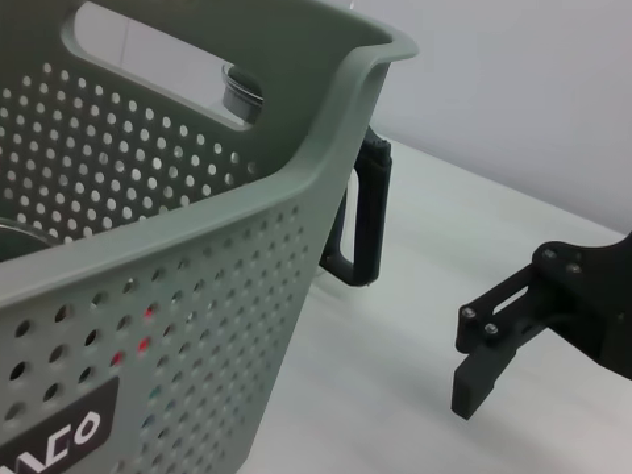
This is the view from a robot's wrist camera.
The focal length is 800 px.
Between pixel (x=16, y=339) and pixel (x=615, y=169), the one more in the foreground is pixel (x=16, y=339).
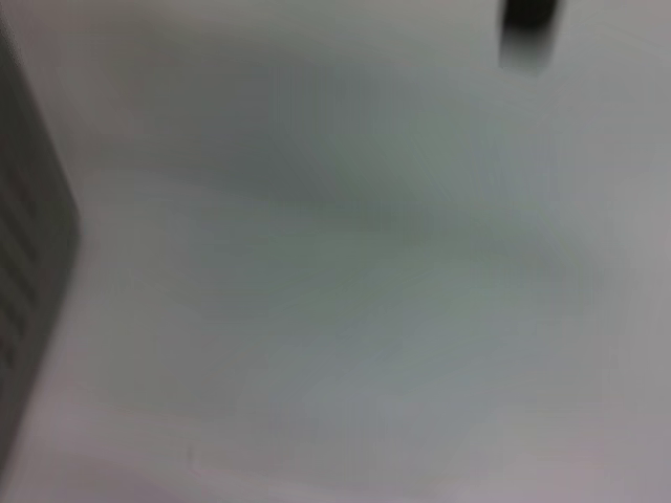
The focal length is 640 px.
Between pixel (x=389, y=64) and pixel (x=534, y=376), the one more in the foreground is pixel (x=534, y=376).
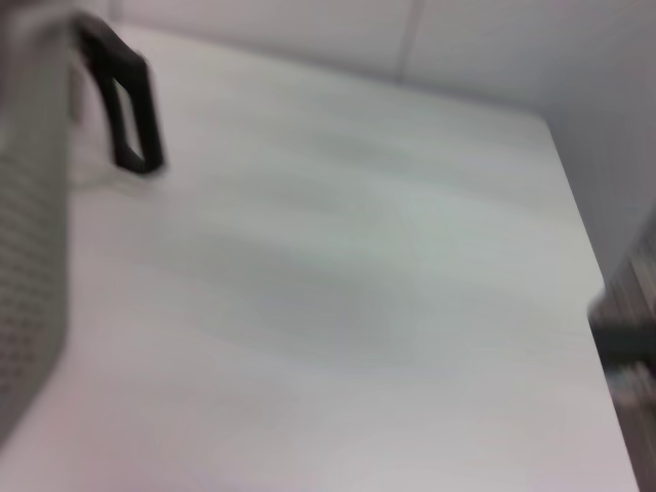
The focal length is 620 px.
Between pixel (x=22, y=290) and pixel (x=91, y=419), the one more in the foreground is pixel (x=22, y=290).
